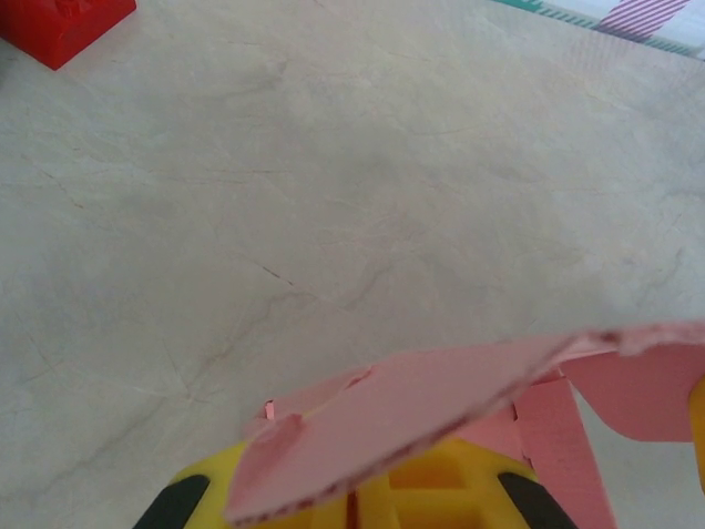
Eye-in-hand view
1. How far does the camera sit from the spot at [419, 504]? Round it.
6 cm
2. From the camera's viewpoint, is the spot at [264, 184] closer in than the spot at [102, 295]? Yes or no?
No
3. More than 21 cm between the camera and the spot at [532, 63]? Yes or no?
Yes
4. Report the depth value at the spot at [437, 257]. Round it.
26 cm
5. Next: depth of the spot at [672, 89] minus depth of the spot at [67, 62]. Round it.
25 cm
